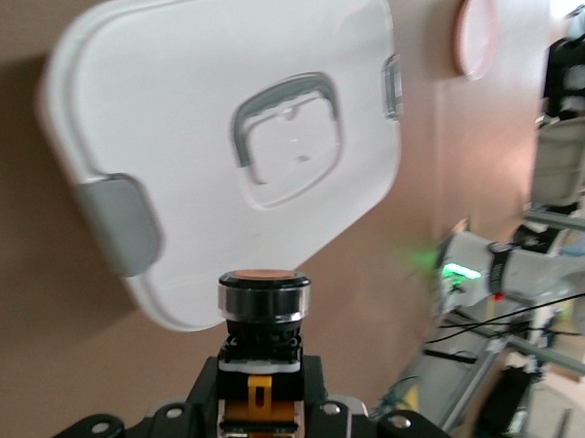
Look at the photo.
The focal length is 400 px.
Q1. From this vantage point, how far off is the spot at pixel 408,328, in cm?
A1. 94.1

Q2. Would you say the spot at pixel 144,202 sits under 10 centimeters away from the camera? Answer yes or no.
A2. No

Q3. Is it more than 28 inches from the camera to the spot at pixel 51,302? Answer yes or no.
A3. No

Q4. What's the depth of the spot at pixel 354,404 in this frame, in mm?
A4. 128

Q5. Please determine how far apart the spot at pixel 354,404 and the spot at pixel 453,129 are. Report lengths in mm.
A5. 889

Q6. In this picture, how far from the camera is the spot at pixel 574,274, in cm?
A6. 83.8

